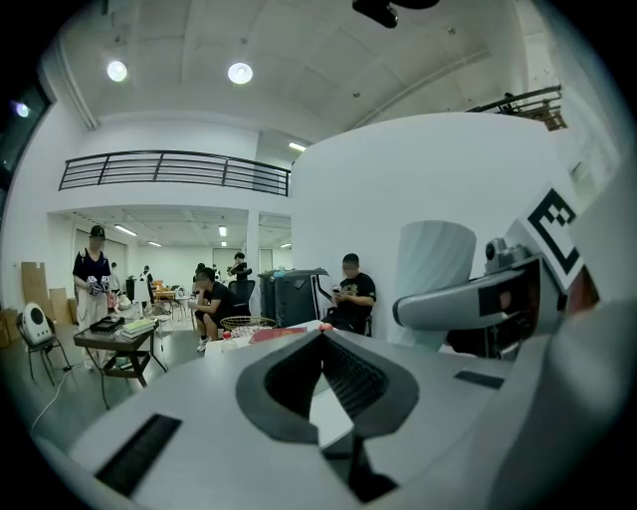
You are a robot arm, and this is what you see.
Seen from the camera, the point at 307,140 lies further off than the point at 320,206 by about 147 cm.
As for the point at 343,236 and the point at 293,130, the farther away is the point at 293,130.
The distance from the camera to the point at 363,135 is 168 cm.
